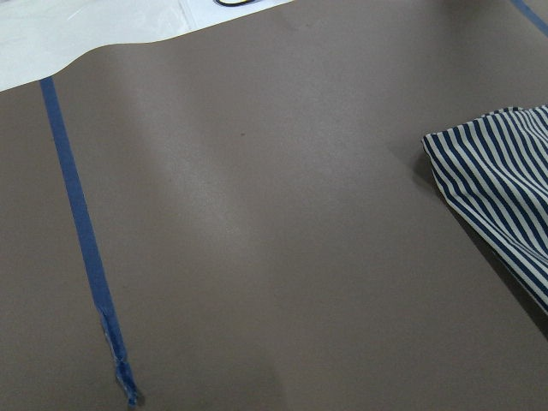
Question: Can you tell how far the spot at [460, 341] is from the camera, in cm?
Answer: 22.6 centimeters

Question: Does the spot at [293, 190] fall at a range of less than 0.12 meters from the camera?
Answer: no

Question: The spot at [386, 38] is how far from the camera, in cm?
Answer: 33.5 centimeters

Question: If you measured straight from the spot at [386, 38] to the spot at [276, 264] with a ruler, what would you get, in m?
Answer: 0.220 meters

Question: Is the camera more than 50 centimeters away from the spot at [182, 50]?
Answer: no

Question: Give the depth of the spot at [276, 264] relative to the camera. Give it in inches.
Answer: 9.7 inches

